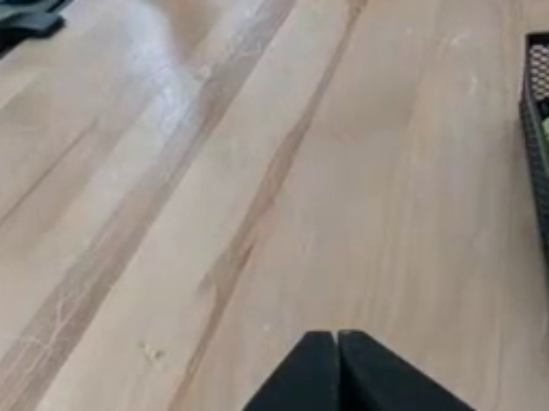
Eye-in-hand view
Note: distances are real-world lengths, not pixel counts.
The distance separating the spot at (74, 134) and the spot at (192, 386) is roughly 19 centimetres.
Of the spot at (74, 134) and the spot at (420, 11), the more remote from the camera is the spot at (420, 11).
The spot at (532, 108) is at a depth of 27 centimetres.
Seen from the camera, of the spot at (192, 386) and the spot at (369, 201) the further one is the spot at (369, 201).
